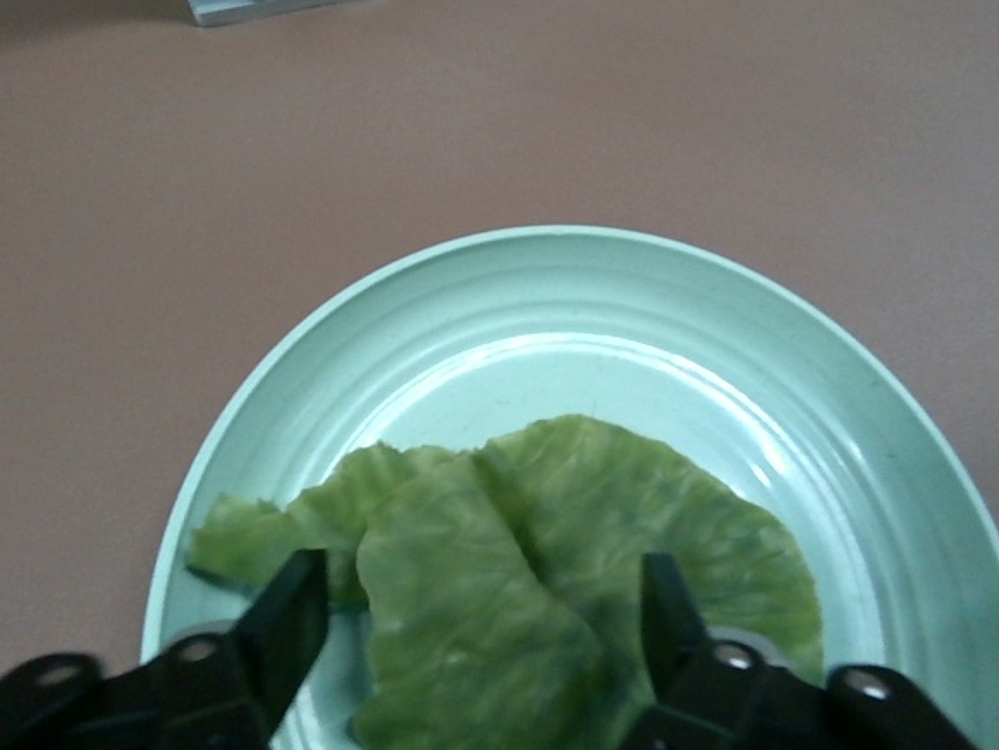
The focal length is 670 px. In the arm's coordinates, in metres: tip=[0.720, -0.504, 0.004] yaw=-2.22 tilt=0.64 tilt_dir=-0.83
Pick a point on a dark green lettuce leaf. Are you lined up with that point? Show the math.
Dark green lettuce leaf: pixel (539, 570)
Going straight down, the gripper lands at: (484, 596)
Offset right in the picture ≈ 0.012 m
Offset up in the picture ≈ 0.004 m
Picture right, in the arm's axes = (cos(yaw), sin(yaw)) = (cos(-2.22), sin(-2.22)) = (-0.605, -0.797)
Picture up, in the arm's axes = (-sin(yaw), cos(yaw)) = (0.797, -0.605)
Move = offset right × picture right + offset up × picture up = 0.012 × (-0.605, -0.797) + 0.004 × (0.797, -0.605) = (-0.004, -0.012) m
Target = tip + move = (0.720, -0.504) + (-0.004, -0.012) = (0.716, -0.516) m
Length of the move = √((-0.004)² + (-0.012)²) = 0.013 m
Lined up (within 0.02 m)? 0.013 < 0.02, so yes
